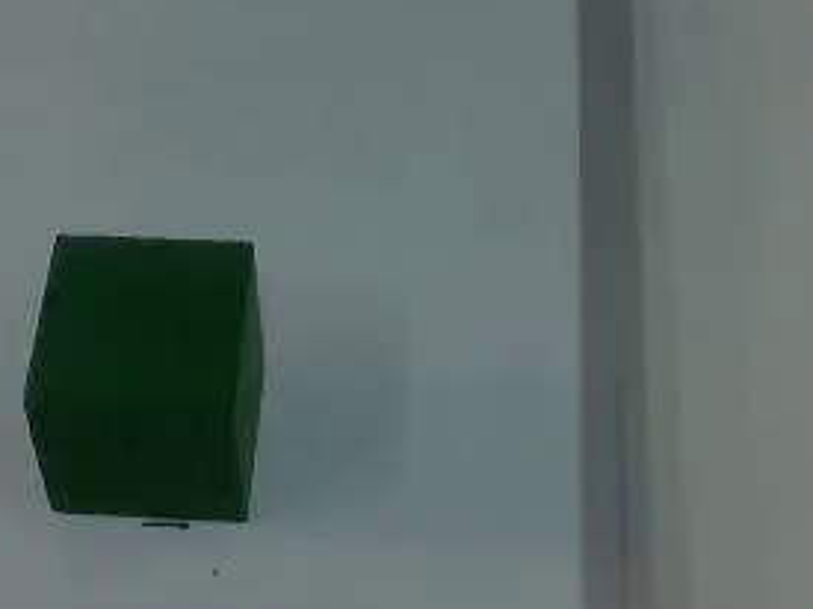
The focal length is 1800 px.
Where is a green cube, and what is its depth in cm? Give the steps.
Pixel: (149, 359)
Edges: (135, 516), (152, 239)
Apparent size = sqrt((152 - 135)**2 + (516 - 239)**2) = 278 px
True size ~ 6.7 cm
Depth = focal length * true size / apparent size = 1800 * 6.7 / 278 = 43.4 cm
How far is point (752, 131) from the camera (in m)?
0.518
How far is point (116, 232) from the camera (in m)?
0.498
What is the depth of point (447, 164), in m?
0.510
